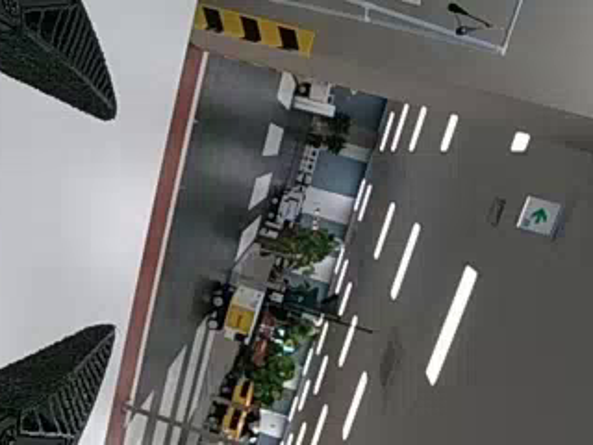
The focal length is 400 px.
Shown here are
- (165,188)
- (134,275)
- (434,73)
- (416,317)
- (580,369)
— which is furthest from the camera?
(416,317)

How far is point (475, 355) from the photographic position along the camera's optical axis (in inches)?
137.78

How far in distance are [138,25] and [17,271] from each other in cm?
24.7

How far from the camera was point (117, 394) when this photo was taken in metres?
2.99

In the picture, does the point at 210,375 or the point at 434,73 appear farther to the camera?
the point at 210,375

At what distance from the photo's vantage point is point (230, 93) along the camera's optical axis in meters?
3.78

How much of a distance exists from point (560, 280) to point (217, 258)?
3.81 m

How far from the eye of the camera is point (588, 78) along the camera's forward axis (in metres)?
1.78

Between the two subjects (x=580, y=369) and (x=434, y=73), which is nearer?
(x=434, y=73)

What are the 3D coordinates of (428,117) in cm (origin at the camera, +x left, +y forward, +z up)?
(-246.7, 762.4, 196.5)

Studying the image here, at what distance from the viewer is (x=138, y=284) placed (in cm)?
285.8

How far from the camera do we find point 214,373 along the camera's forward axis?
7317 mm

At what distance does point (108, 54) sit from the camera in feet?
1.13

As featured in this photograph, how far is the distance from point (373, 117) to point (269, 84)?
929.9 cm

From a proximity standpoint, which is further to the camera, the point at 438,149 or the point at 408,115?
the point at 408,115

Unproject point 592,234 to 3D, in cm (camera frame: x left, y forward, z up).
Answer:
(-179.8, 252.0, -7.3)

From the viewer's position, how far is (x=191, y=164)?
3.28 m

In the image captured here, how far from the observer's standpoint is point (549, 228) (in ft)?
9.19

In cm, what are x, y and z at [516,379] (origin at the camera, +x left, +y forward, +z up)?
(-151.4, 283.9, -108.4)

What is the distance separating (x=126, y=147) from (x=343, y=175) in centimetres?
1446.9

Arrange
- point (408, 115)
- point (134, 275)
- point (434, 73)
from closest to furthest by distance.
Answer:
point (134, 275) → point (434, 73) → point (408, 115)

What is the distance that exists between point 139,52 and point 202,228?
3.91 metres

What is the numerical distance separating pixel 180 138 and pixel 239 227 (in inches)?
140.19
